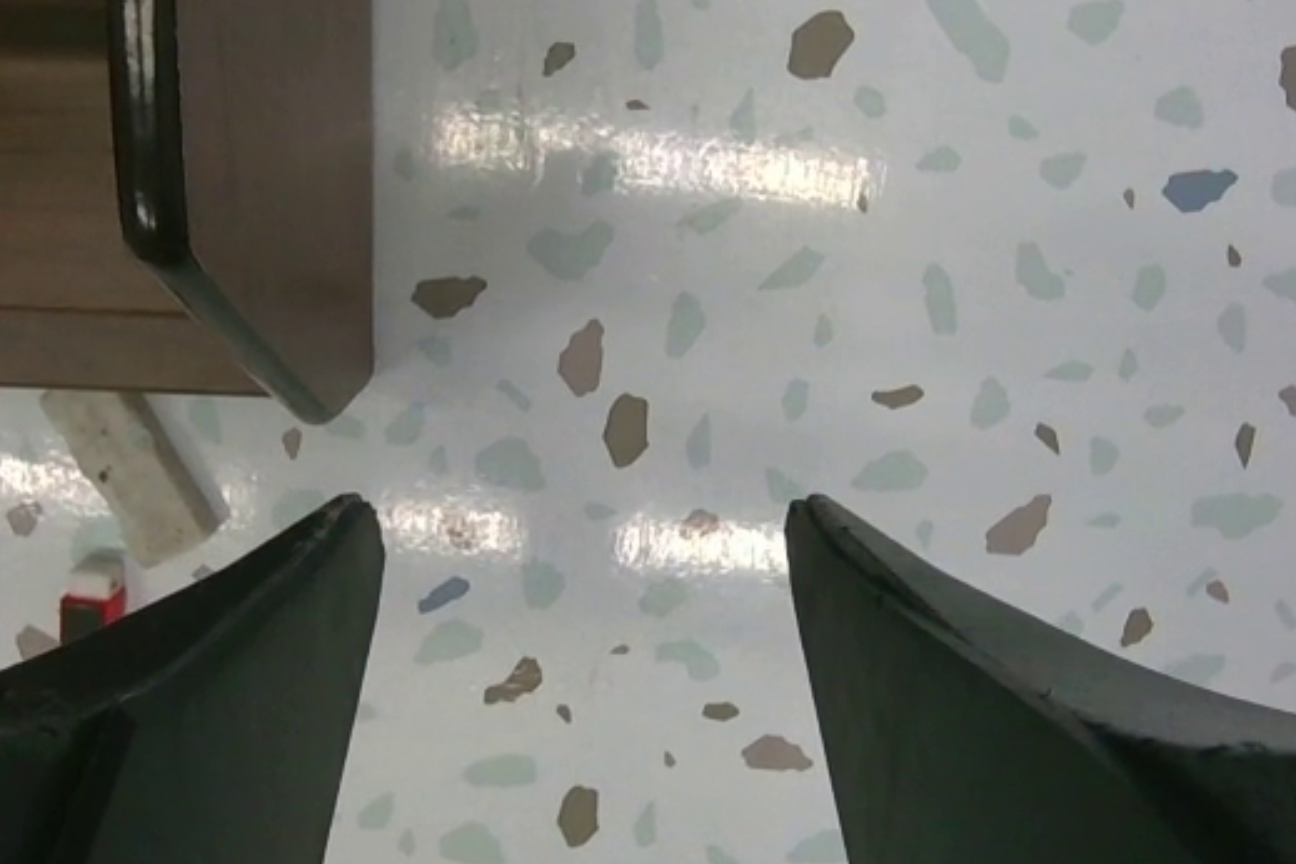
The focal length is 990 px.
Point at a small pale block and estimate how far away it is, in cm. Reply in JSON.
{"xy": [116, 440], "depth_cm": 25.6}
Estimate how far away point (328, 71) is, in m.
0.202
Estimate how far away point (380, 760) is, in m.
0.289
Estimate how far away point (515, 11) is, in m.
0.249
